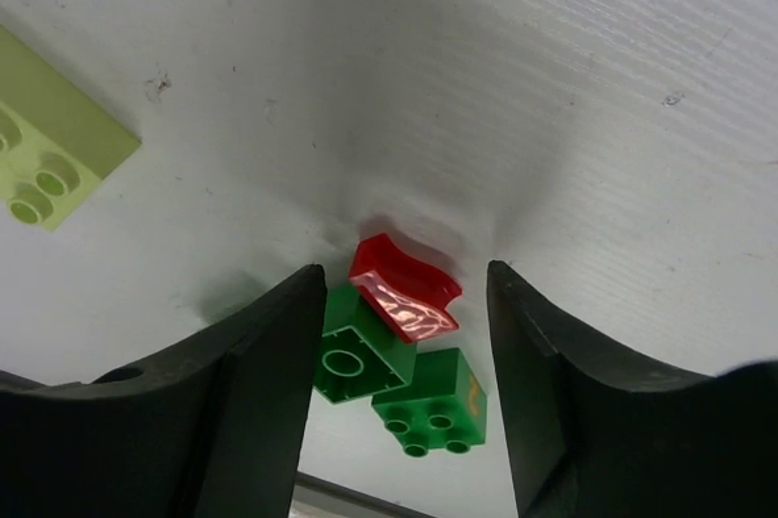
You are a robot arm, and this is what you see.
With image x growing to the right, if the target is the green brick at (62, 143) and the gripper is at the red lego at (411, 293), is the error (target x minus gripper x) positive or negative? negative
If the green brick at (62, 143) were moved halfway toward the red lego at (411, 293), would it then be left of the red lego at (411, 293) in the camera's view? yes
